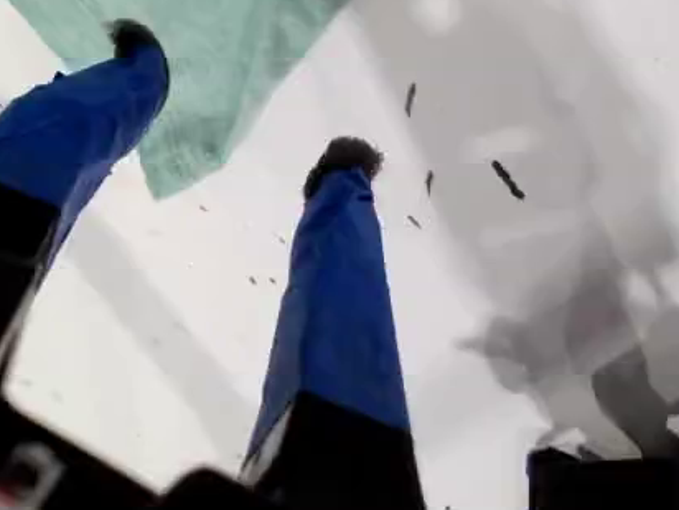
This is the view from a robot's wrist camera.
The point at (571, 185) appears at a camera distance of 0.251 m.
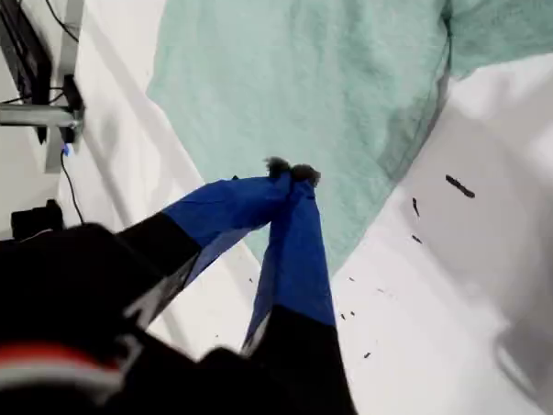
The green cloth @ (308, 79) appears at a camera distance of 0.287 m.
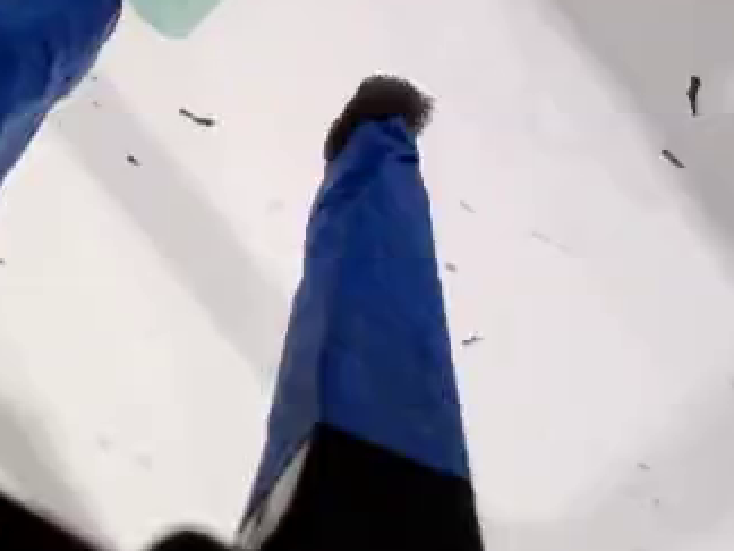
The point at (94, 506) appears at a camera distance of 0.436 m.
